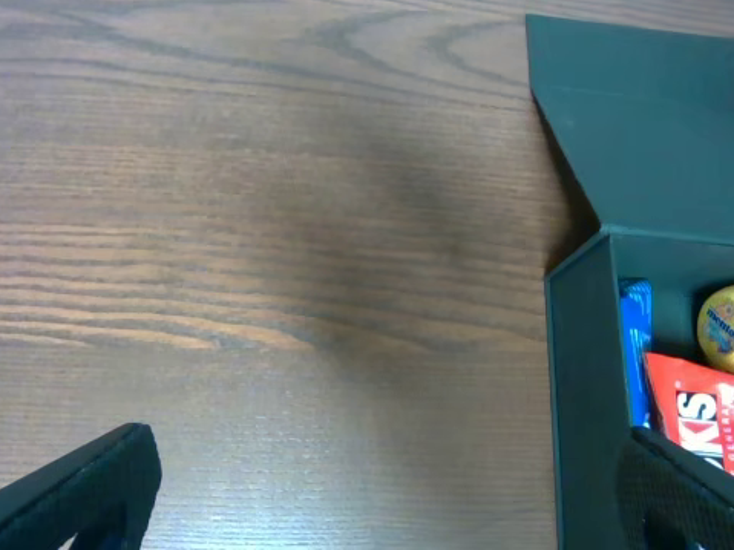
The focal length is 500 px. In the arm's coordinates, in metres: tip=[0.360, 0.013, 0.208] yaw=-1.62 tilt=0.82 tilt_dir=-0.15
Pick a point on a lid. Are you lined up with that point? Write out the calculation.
Lid: pixel (693, 172)
Going straight down, the gripper lands at: (341, 458)
Gap right in the image ≈ 0.224 m
Gap up in the image ≈ 0.180 m
Image right, in the arm's axes = (cos(yaw), sin(yaw)) = (cos(-1.62), sin(-1.62)) = (-0.049, -0.999)
Image up, in the arm's axes = (-sin(yaw), cos(yaw)) = (0.999, -0.049)
Move = gap right · image right + gap up · image up = 0.224 · (-0.049, -0.999) + 0.180 · (0.999, -0.049) = (0.169, -0.233) m
Target = tip + move = (0.360, 0.013) + (0.169, -0.233) = (0.529, -0.220) m
Distance to move = √(0.169² + (-0.233)²) = 0.288 m
Lined up (within 0.02 m)? 0.288 ≥ 0.02, so no
